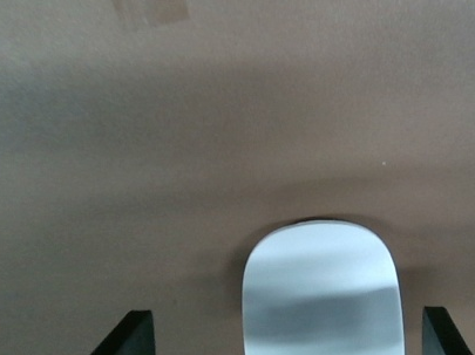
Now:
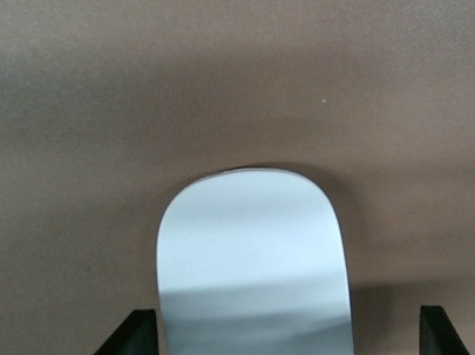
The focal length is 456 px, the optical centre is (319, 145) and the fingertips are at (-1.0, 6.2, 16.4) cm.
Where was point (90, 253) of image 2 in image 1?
[179, 287]
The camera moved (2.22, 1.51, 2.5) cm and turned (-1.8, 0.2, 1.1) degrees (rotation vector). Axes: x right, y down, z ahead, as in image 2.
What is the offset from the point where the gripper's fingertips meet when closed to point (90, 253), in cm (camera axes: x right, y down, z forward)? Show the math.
Match in image 1: (179, 287)
Lens distortion: small
Without the rotation = (179, 287) rotated by (1.8, -0.2, -1.1) degrees = (181, 274)
Disparity in x = 181 − 90 = 91 px
Pixels from centre = 181 − 319 = -138 px
Depth = (focal length × move right − pixels from centre × move ahead) ÷ disparity = (456 × 2.22 − (-138) × 2.5) ÷ 91 = (1012.32 − (-345)) ÷ 91 = 1357.32 ÷ 91 = 14.9 cm
Right of the camera = (x − centre x) × depth ÷ focal length = (90 − 319) × 14.9 ÷ 456 = -7.5 cm
Down from the camera = (y − centre y) × depth ÷ focal length = (253 − 145) × 14.9 ÷ 456 = 3.5 cm
From the fingertips = (right, down, depth) − fingertips = (-7.5, 3.5, 14.9) − (-1.0, 6.2, 16.4) = (-6.5, -2.7, -1.5) cm
If I closed now, would that point be between the fingertips? no
